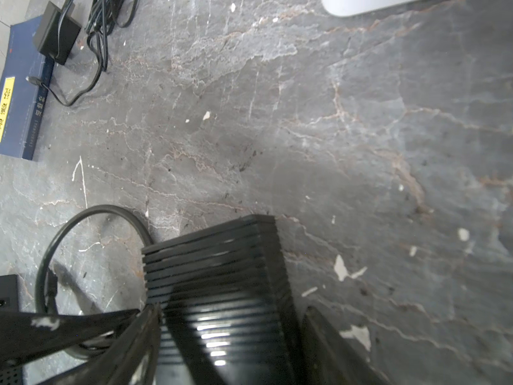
So is the dark blue book left of the fingers, or right of them? Left.
Vertical offset of the dark blue book w.r.t. gripper axis, gripper frame. Use millimetres. Up by 64 mm.
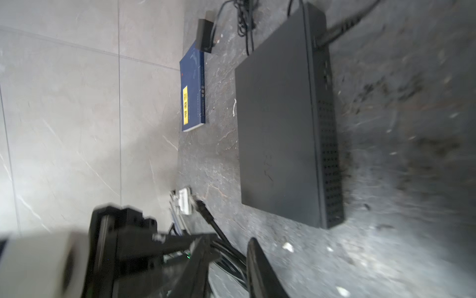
So is the blue book left of the fingers, or right of them? Left.
Vertical offset of the blue book w.r.t. gripper axis, gripper frame. Use millimetres. Up by 58 mm.
